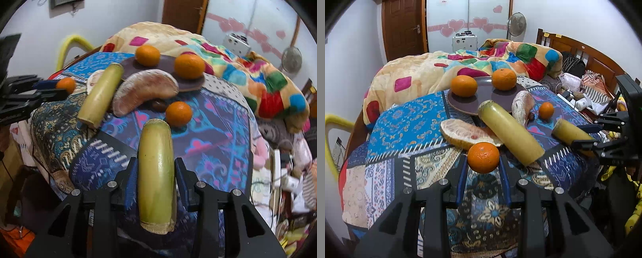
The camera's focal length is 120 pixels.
Operator: How far do you reckon the patterned cloth @ 408,127 is from the peeled pomelo wedge @ 464,135? Round it.
Robot: 0.14 meters
Operator: the depth at the peeled pomelo wedge @ 464,135? Round it.
Robot: 0.18 meters
Operator: Of the patterned cloth @ 408,127 and the spot at 451,134, which one is farther from the camera?
Robot: the patterned cloth @ 408,127
Operator: The spot at 423,177 is it farther from camera than the spot at 468,218?
Robot: yes
Operator: So how far is the spot at 452,130 from the spot at 423,177? Round it.
Robot: 0.09 meters
Operator: Checking: how far is the spot at 477,23 from my camera right now? Round it.
Robot: 1.47 meters
